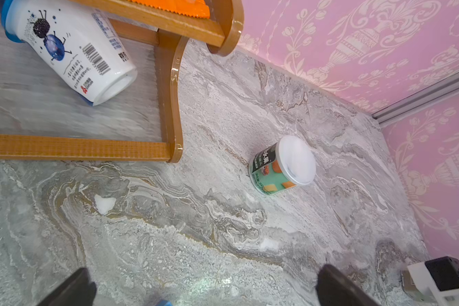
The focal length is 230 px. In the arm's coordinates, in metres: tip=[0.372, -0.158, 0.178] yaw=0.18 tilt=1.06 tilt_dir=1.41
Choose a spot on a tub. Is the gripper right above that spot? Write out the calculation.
Tub: pixel (282, 165)
Spot straight below the gripper: (116, 278)
Error right in the image ≈ 0.171 m
Error up in the image ≈ 0.120 m
Image right, in the arm's axes = (cos(yaw), sin(yaw)) = (cos(0.18), sin(0.18)) = (0.984, 0.179)
Image up, in the arm's axes = (-sin(yaw), cos(yaw)) = (-0.179, 0.984)
Move = error right * image right + error up * image up = 0.171 * (0.984, 0.179) + 0.120 * (-0.179, 0.984) = (0.147, 0.149) m
Goal = tip + move = (0.372, -0.158) + (0.147, 0.149) = (0.519, -0.009) m
Distance to move = sqrt(0.147^2 + 0.149^2) = 0.209 m
Lined up (within 0.02 m)? 0.209 >= 0.02, so no
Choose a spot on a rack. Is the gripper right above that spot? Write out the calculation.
Rack: pixel (21, 146)
Spot straight below the gripper: (116, 278)
Error right in the image ≈ -0.102 m
Error up in the image ≈ 0.097 m
Image right, in the arm's axes = (cos(yaw), sin(yaw)) = (cos(0.18), sin(0.18)) = (0.984, 0.179)
Image up, in the arm's axes = (-sin(yaw), cos(yaw)) = (-0.179, 0.984)
Move = error right * image right + error up * image up = -0.102 * (0.984, 0.179) + 0.097 * (-0.179, 0.984) = (-0.118, 0.077) m
Goal = tip + move = (0.372, -0.158) + (-0.118, 0.077) = (0.254, -0.081) m
Distance to move = sqrt((-0.118)^2 + 0.077^2) = 0.141 m
Lined up (within 0.02 m)? 0.141 >= 0.02, so no
